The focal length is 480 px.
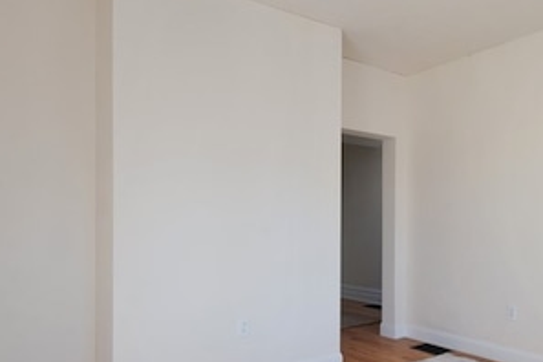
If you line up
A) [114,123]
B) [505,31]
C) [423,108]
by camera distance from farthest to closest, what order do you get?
[423,108] → [505,31] → [114,123]

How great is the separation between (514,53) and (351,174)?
390cm

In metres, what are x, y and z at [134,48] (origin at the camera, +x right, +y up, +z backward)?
(-0.78, 0.79, -3.23)

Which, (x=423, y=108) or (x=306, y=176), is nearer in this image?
(x=306, y=176)

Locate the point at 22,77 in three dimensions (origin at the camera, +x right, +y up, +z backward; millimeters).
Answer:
(-1469, 608, -3372)

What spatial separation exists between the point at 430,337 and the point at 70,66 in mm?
3781

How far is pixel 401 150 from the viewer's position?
4976 mm

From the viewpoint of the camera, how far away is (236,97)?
354cm

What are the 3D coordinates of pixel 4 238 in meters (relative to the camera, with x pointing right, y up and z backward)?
(-1.56, -0.37, -3.25)

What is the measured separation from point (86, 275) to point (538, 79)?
3705 millimetres

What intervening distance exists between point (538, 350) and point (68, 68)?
158 inches

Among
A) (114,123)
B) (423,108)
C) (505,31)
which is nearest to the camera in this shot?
(114,123)

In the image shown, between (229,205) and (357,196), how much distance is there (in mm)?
4363

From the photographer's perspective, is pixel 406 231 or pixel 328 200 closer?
pixel 328 200

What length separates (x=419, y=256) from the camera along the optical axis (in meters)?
4.74

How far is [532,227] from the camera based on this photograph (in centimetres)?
365

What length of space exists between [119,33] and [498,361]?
12.4ft

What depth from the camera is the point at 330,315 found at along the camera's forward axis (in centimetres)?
383

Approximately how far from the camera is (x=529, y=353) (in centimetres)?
353

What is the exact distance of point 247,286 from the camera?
11.4 ft

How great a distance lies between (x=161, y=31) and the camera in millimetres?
3320

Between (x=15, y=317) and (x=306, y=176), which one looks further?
(x=306, y=176)

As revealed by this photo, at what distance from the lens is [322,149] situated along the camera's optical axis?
390 centimetres
